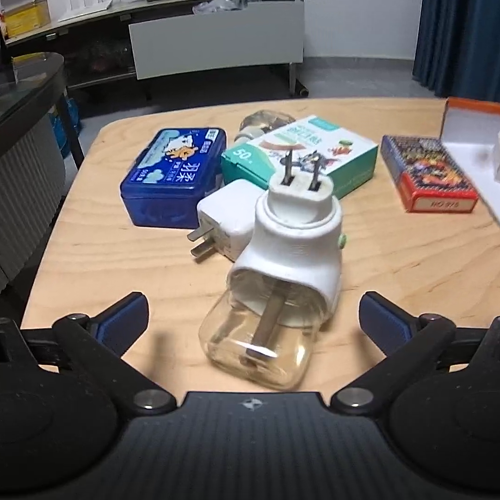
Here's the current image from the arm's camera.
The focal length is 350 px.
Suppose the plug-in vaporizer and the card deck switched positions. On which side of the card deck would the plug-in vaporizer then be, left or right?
Right

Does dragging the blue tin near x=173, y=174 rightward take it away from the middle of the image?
No

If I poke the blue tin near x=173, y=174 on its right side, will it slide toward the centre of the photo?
No

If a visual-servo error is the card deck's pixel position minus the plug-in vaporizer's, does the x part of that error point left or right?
Right

